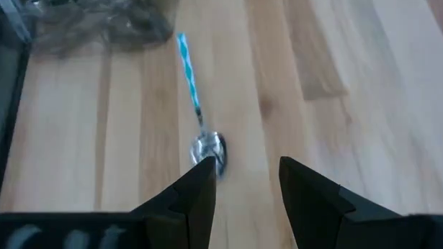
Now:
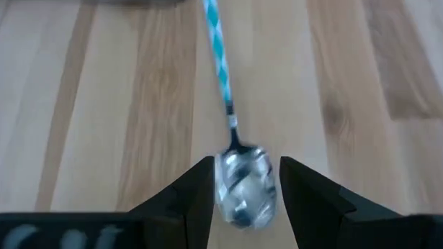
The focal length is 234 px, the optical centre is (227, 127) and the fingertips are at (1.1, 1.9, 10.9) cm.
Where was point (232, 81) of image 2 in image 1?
[199, 93]
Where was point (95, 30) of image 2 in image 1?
[113, 73]
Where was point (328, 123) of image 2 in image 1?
[263, 112]
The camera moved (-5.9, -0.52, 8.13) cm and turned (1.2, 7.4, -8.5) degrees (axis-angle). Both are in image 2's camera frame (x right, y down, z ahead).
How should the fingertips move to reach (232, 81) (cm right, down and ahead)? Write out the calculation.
Same point in image 1: (199, 93)
Lens distortion: small
Without the rotation = (199, 93) rotated by (-1.2, -7.4, 8.5) degrees = (173, 91)
Parallax in x = 173 - 232 = -59 px
Pixels from centre = 173 - 227 = -54 px
Depth = (focal length * move right - pixels from centre * move ahead) / parallax = (234 * (-5.9) - (-54) * 8.13) / (-59) = (-1380.6 - (-439.02)) / (-59) = -941.58 / (-59) = 16.0 cm
Right of the camera = (x - centre x) * depth / focal length = (232 - 227) * 16.0 / 234 = 0.3 cm
Down from the camera = (y - centre y) * depth / focal length = (81 - 127) * 16.0 / 234 = -3.1 cm
Offset = (right, down, depth) - fingertips = (0.3, -3.1, 16.0) - (1.1, 1.9, 10.9) = (-0.8, -5.0, 5.1) cm
Between the fingers? no
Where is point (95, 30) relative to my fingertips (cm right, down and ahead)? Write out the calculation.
Same point in image 1: (113, 73)
Lens distortion: small
Without the rotation = (113, 73) rotated by (-1.2, -7.4, 8.5) degrees = (84, 55)
Parallax in y = 55 - 30 = 25 px
Pixels from centre = 55 - 127 = -72 px
Depth = (focal length * move down - pixels from centre * move ahead) / parallax = (234 * (-0.52) - (-72) * 8.13) / 25 = (-121.68 - (-585.36)) / 25 = 463.68 / 25 = 18.5 cm
Right of the camera ≈ -10.6 cm
Down from the camera ≈ -7.8 cm
Offset = (right, down, depth) - fingertips = (-10.6, -7.8, 18.5) - (1.1, 1.9, 10.9) = (-11.7, -9.7, 7.6) cm
Between the fingers? no
